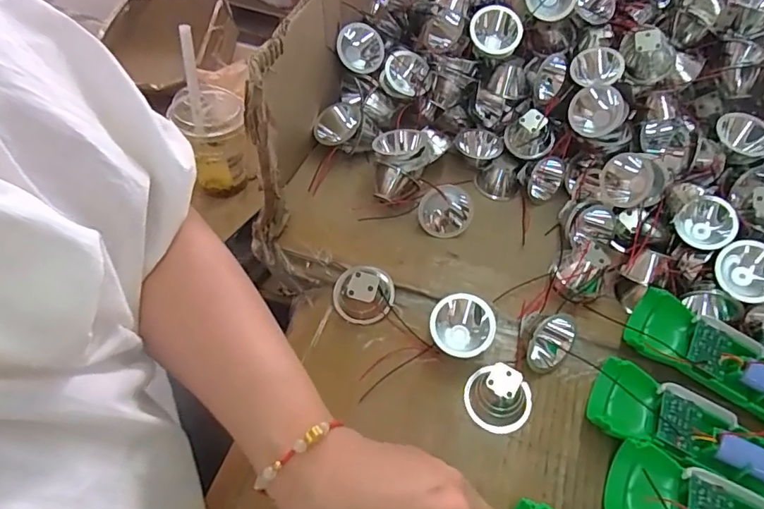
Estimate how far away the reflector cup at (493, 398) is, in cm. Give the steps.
Endpoints: (497, 362), (497, 434)
True span ≈ 4.6 cm
Span in pixels = 434 − 362 = 72 px
Focal length ≈ 520 px
Depth = focal length × true span ÷ span in pixels = 520 × 4.6 ÷ 72 = 33.2 cm
